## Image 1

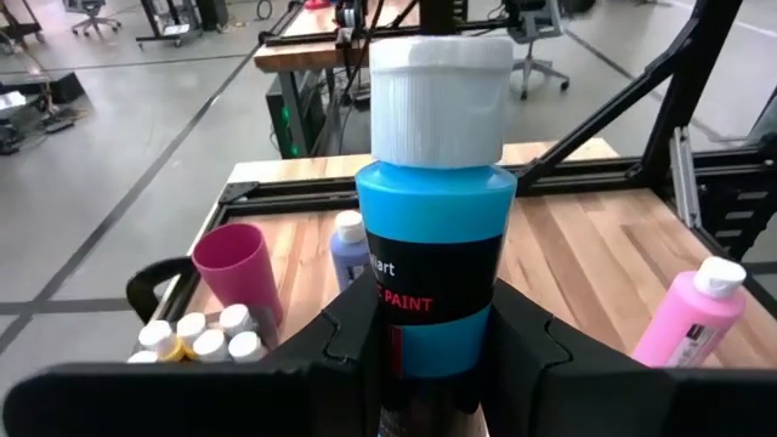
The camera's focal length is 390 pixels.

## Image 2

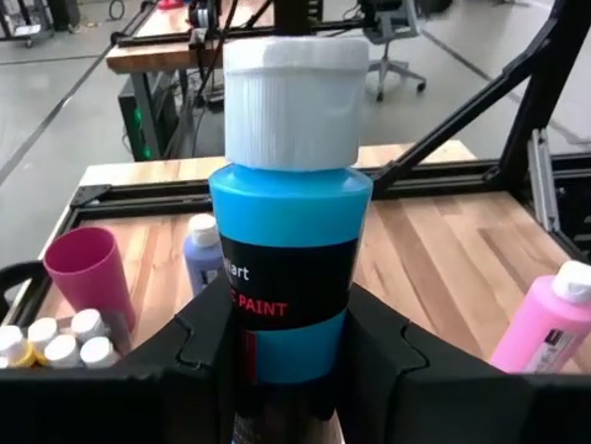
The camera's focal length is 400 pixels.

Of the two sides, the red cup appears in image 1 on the left.
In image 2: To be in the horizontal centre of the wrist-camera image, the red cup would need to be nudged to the right.
